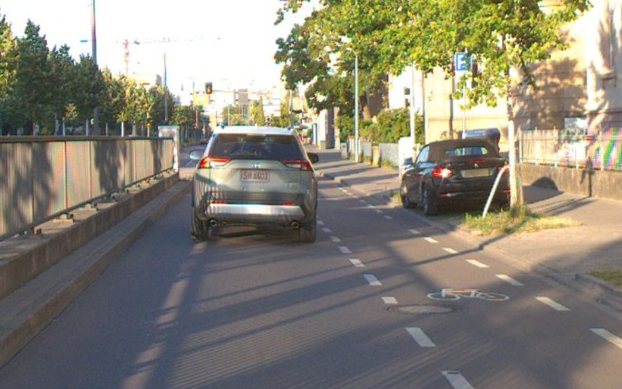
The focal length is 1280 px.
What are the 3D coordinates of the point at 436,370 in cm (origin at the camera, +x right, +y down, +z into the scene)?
(84, 112, 869)

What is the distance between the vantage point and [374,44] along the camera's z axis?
31.4 m

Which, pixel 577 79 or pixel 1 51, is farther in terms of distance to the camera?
pixel 1 51

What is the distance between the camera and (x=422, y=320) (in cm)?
1087

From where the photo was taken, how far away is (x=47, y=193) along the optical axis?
553 inches

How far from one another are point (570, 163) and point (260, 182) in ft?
48.3

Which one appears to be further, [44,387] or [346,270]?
[346,270]

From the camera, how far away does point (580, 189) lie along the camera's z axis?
2881 centimetres

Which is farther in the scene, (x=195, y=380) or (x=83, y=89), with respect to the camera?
(x=83, y=89)

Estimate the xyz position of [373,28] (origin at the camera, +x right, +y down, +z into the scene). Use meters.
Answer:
(1.59, -4.01, 32.42)

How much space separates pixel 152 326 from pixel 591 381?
12.3ft

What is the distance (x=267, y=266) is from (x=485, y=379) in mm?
6919

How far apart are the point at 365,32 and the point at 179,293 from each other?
66.0 ft

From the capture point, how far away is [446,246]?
1848 centimetres

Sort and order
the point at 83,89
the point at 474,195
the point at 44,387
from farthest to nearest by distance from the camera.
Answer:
the point at 83,89
the point at 474,195
the point at 44,387

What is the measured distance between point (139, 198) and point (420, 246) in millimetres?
7007

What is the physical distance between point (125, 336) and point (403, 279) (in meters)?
4.71

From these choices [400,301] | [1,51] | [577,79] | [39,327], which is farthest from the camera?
[1,51]

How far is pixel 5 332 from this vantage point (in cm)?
887

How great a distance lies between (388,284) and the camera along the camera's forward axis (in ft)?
43.9

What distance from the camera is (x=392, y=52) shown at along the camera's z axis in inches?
1204

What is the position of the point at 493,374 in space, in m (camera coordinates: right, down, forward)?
(1.18, 1.11, 8.42)

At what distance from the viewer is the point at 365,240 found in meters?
19.3
